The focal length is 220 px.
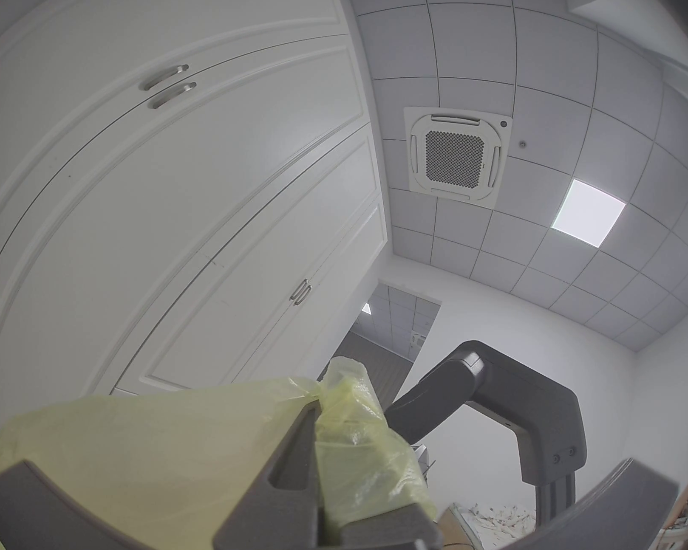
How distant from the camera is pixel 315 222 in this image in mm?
836

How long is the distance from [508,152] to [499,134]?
0.622ft

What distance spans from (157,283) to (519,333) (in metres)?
3.157

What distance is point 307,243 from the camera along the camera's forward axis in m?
0.841

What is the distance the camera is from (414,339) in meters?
5.362

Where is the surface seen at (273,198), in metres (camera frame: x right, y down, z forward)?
(-0.212, -0.238, 0.637)

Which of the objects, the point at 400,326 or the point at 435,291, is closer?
the point at 435,291

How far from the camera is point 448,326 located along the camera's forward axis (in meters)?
2.528

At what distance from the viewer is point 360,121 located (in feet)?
2.773

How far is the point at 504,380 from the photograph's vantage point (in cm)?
16.0

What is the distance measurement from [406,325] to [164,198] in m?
5.144

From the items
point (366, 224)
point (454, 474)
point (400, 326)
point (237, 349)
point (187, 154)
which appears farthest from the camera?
point (400, 326)

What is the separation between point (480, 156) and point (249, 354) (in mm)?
2153

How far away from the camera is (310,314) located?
3.348ft

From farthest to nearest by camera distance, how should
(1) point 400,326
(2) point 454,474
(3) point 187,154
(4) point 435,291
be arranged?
(1) point 400,326
(4) point 435,291
(2) point 454,474
(3) point 187,154

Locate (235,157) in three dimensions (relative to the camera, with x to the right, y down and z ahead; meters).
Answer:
(-0.270, -0.305, 0.489)

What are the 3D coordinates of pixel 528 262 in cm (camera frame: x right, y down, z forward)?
(203.4, -17.2, 202.6)

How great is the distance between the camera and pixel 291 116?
57.7 cm

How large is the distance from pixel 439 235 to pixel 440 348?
135.1 centimetres

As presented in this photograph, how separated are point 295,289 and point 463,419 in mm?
2073

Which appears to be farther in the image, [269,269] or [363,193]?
[363,193]

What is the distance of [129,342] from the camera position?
374 mm
